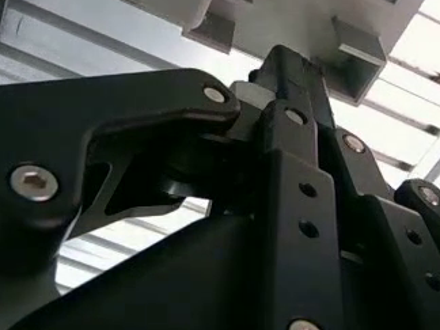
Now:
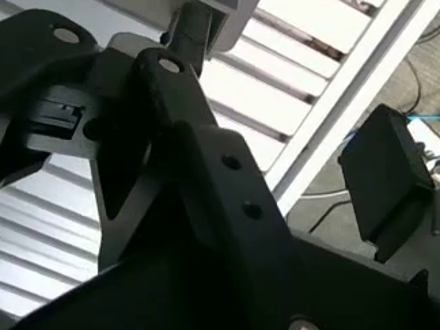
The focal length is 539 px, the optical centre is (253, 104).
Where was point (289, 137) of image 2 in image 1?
[412, 166]
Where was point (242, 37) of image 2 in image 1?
[377, 79]
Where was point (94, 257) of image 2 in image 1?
hidden
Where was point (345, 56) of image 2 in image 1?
out of view
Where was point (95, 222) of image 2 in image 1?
hidden
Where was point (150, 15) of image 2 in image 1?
hidden
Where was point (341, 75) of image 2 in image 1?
out of view
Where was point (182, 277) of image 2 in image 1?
on the gripper
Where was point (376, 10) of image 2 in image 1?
out of view
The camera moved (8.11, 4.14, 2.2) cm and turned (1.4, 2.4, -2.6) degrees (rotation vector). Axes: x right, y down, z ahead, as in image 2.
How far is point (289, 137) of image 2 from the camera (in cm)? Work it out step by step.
Same point in image 1: (412, 166)
Lens distortion: small
Without the rotation = (412, 166) rotated by (-1.4, -2.4, 2.6) degrees = (385, 185)
Parallax in x = 385 - 289 = 96 px
Pixels from centre = 385 - 253 = 132 px
Depth = (focal length * move right - pixels from centre * move ahead) / parallax = (539 * 8.11 - 132 * 2.2) / 96 = (4371.29 - 290.4) / 96 = 4080.89 / 96 = 42.5 cm
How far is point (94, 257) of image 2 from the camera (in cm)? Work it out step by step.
Same point in image 1: hidden, so can't triangulate
Estimated depth ≈ 49.1 cm
